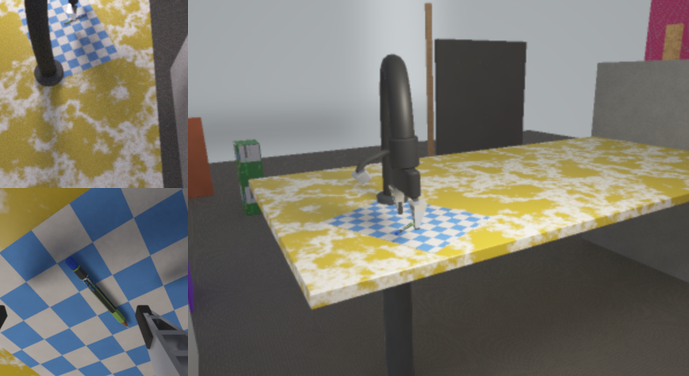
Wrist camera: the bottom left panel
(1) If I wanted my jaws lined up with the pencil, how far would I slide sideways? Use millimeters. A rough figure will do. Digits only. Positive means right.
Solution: 19
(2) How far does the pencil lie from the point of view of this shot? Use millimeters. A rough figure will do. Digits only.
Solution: 148
